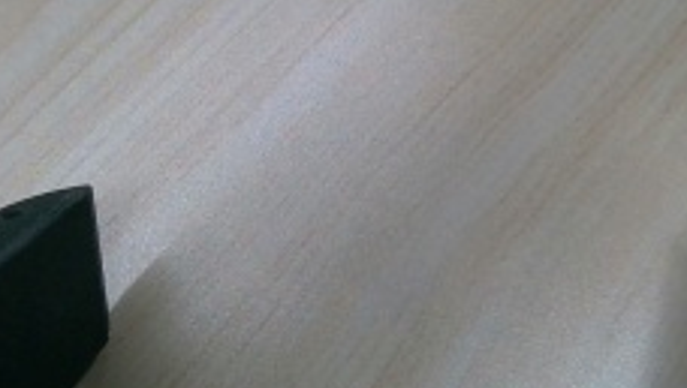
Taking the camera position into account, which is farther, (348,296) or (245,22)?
(245,22)

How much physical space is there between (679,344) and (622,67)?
5.0 centimetres

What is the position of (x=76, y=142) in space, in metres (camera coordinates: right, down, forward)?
(-0.046, -0.009, 0.113)

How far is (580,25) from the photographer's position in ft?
0.398

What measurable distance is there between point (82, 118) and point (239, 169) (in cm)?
3.0

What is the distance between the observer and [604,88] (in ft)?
0.378

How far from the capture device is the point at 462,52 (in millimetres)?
119

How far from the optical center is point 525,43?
120 millimetres

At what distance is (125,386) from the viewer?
96 millimetres

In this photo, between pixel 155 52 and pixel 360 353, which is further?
pixel 155 52

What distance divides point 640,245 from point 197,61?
8.2cm

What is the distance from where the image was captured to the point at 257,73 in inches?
4.65

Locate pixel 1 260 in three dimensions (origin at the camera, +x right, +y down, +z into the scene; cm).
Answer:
(-3.4, 0.6, 6.5)

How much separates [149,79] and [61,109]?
16 mm

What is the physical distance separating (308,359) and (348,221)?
2.3 centimetres

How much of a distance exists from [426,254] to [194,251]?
0.037 meters

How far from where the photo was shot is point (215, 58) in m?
0.120

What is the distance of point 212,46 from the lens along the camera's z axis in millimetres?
121

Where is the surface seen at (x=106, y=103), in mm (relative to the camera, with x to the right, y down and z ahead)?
(-42, -16, 116)

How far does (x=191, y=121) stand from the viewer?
114mm
